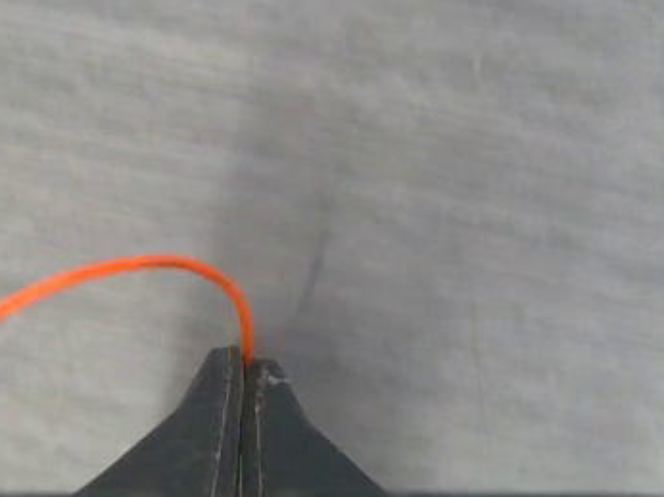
Operator: Please report the distance between the lens and the surface at <183, 471>. [metres]
Robot: 0.085 m
Operator: distance camera the surface at <77, 446>
[metres]
Robot: 0.149 m
Operator: From this vantage point, how far off is the surface at <79, 369>, in metres?
Robot: 0.150 m
